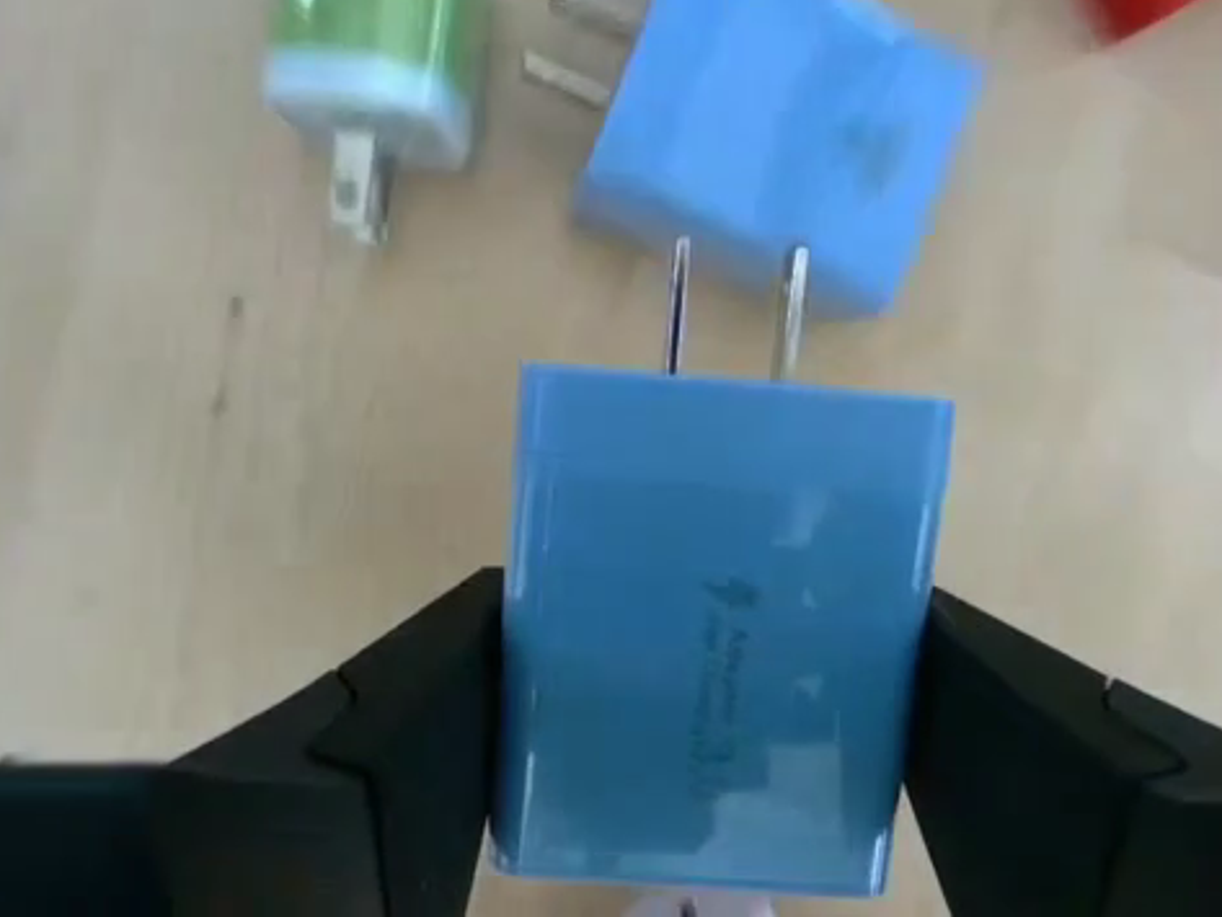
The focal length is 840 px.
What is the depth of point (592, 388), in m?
0.086
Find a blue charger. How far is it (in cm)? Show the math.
Pixel: (727, 504)
Edges: (506, 617), (915, 650)
Size in the image = √((915 − 506)² + (650 − 617)²) = 410 px
Actual size ≈ 4.3 cm
Distance from the camera = focal length × actual size / size in the image = 840 × 4.3 / 410 = 8.8 cm
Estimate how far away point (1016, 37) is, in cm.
16.4
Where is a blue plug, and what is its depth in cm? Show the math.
Pixel: (791, 104)
Edges: (624, 75), (939, 191)
Size in the image = √((939 − 624)² + (191 − 75)²) = 336 px
Actual size ≈ 5.4 cm
Distance from the camera = focal length × actual size / size in the image = 840 × 5.4 / 336 = 13.5 cm
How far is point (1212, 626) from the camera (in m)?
0.183
